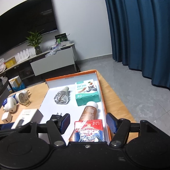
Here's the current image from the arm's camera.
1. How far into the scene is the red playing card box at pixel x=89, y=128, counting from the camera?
about 18.2 cm
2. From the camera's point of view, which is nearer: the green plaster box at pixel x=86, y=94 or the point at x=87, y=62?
the green plaster box at pixel x=86, y=94
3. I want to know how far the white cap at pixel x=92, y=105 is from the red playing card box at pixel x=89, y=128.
about 7.6 cm
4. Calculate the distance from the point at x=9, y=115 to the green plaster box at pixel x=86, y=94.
about 32.6 cm
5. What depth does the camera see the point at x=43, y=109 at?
about 31.7 cm
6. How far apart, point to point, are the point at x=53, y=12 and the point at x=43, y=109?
about 163.4 cm
